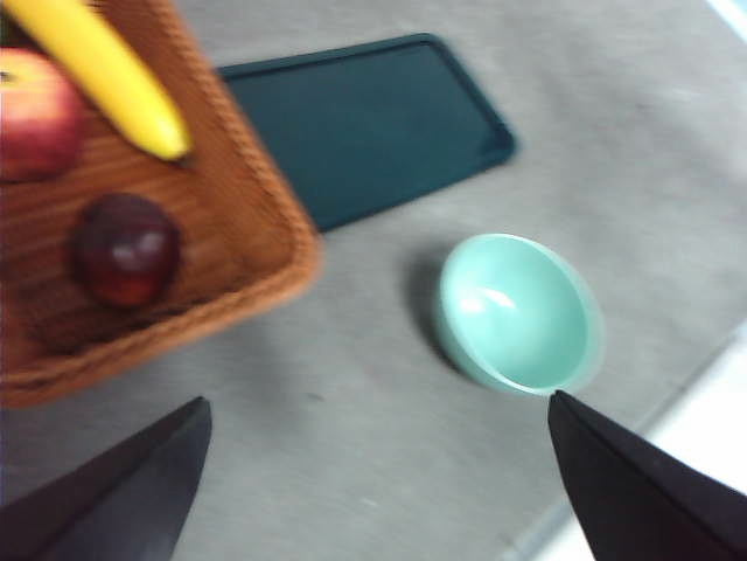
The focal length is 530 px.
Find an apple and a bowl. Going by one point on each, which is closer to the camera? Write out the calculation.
Apple: at (34, 113), depth ≈ 29.2 cm
Bowl: at (523, 313), depth ≈ 43.6 cm
Comparison: 29.2 < 43.6
Answer: apple
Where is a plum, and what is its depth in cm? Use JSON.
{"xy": [127, 249], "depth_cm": 28.6}
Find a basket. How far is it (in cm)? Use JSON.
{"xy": [239, 251], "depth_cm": 36.4}
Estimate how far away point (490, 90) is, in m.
0.56
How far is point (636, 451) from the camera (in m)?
0.09
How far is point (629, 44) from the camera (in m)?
0.70
